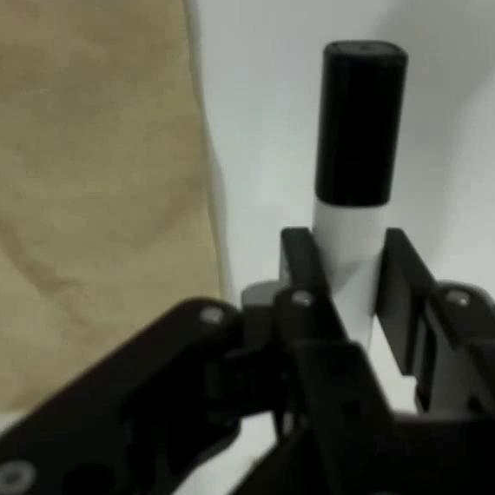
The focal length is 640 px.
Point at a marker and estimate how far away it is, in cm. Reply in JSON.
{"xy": [365, 62], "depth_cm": 13.9}
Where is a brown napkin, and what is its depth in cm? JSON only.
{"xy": [17, 82], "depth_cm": 19.0}
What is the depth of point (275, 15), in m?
0.18
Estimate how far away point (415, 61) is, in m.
0.19
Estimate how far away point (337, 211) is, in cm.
15.3
